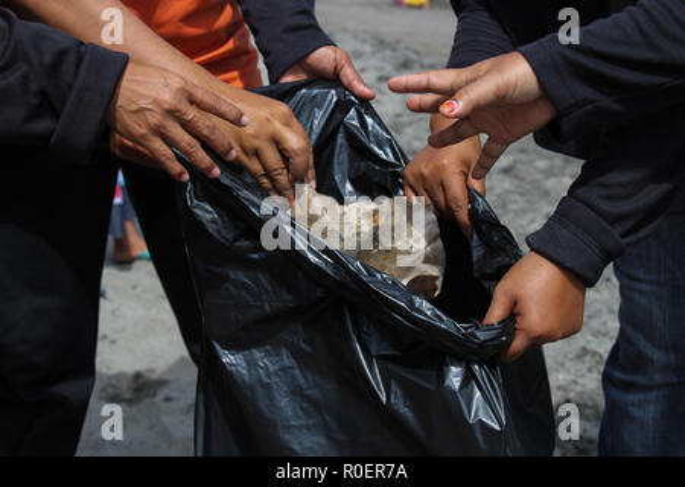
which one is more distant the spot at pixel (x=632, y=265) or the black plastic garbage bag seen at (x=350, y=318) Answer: The spot at pixel (x=632, y=265) is farther.
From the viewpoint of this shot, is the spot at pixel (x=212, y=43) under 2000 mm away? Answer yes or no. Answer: yes
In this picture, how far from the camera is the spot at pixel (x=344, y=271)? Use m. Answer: Estimated at 1.109 m.
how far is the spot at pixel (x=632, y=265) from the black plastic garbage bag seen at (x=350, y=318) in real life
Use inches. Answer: Looks like 15.4 in.
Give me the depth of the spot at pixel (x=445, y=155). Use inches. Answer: The depth is 51.9 in.
